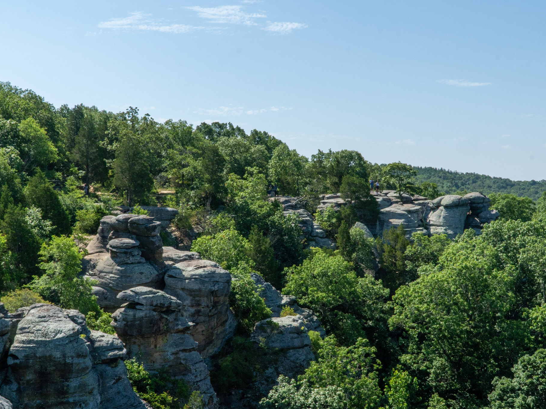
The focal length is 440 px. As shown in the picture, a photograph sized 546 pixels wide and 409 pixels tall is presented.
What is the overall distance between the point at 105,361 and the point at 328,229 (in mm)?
55731

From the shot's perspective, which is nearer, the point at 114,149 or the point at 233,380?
the point at 233,380

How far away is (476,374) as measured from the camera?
3966 cm

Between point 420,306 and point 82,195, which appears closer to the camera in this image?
point 420,306

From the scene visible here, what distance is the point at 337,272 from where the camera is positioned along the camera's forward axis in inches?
1908

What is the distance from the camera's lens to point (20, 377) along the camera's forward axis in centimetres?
1983

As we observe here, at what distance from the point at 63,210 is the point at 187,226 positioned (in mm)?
16722

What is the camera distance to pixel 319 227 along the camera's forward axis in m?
74.1

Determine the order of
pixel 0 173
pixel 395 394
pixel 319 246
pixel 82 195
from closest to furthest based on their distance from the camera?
pixel 395 394 → pixel 0 173 → pixel 82 195 → pixel 319 246

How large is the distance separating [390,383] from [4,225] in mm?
34622

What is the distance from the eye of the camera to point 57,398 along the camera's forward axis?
20163 mm

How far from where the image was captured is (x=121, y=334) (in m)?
29.4

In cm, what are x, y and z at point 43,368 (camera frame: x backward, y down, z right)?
(-2000, 754, -1058)

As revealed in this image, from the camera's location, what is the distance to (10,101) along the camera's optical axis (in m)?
75.1

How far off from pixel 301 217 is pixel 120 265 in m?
40.5

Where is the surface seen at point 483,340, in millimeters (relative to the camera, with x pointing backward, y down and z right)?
(-40893, 12620, 19515)

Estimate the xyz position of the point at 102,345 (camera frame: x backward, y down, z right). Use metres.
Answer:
(-23.50, 7.61, -9.20)

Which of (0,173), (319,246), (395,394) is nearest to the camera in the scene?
(395,394)

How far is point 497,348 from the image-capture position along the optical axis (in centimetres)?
3820

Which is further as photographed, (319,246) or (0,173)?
(319,246)

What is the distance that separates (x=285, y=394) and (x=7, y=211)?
29.8 meters

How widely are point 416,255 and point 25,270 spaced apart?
4953 centimetres

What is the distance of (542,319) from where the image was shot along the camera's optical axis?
126ft
